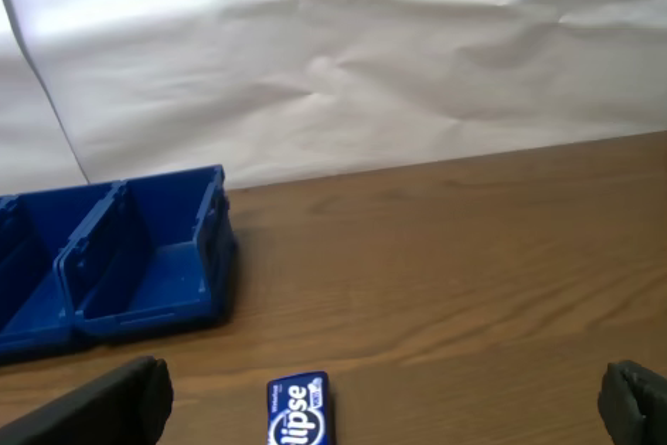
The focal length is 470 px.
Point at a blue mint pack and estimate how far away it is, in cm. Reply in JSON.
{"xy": [299, 407], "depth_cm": 27.5}
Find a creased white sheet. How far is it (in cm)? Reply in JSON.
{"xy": [289, 70], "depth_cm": 53.9}
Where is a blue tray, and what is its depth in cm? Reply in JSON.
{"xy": [98, 258], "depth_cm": 37.3}
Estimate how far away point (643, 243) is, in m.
0.433
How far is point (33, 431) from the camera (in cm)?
6.3
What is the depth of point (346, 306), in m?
0.387
